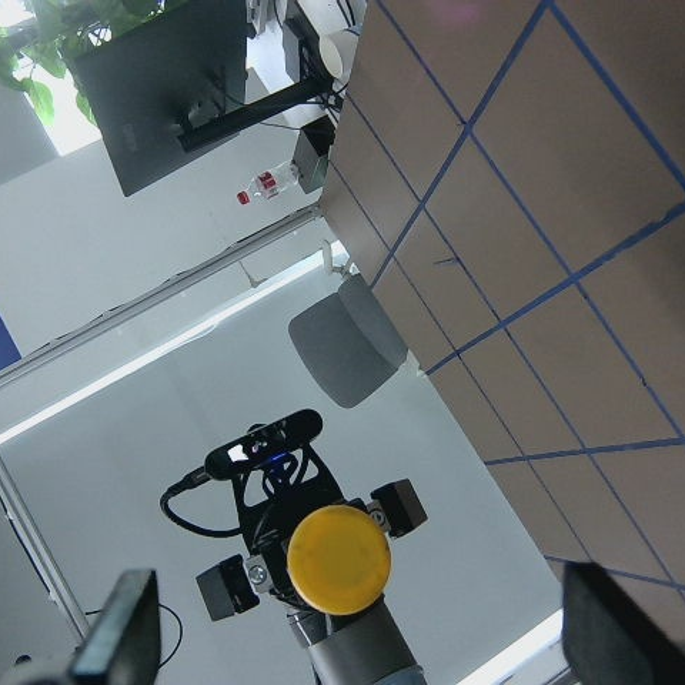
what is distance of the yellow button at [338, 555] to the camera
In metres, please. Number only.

0.250

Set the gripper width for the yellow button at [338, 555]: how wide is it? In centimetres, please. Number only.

3.9

